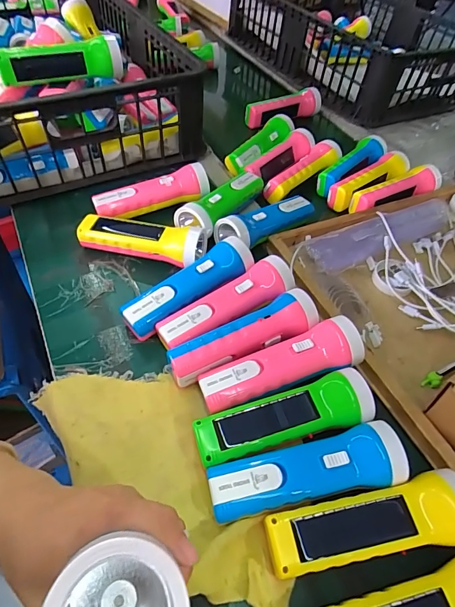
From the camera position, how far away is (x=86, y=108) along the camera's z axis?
497 mm

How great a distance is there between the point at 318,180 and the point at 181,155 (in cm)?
23.3

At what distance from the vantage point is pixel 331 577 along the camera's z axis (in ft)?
0.983

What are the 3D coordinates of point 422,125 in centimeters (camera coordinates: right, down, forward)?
(43.1, -39.3, 82.2)

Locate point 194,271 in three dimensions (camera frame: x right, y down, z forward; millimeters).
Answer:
(-39, -36, 429)

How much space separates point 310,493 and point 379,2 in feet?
4.165

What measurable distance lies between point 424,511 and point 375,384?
0.120 meters

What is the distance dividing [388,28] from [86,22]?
0.813 meters

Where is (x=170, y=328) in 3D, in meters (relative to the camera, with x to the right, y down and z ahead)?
(-0.060, 0.026, 0.390)

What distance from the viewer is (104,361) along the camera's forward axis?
0.397m

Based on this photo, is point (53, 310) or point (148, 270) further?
point (148, 270)

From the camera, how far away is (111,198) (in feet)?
1.688

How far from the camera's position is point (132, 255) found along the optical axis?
0.482m

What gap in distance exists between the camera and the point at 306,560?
0.273m

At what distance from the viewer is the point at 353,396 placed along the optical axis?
13.64 inches

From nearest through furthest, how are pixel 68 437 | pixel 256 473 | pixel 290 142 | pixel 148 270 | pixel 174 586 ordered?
pixel 174 586 < pixel 256 473 < pixel 68 437 < pixel 148 270 < pixel 290 142

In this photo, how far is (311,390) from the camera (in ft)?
1.147

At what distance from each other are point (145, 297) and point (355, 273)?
0.890ft

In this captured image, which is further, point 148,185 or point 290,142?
point 290,142

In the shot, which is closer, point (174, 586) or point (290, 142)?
point (174, 586)

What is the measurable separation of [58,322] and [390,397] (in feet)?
1.201

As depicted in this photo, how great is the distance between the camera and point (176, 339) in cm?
38.3

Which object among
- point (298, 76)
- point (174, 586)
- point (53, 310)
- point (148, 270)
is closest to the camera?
point (174, 586)
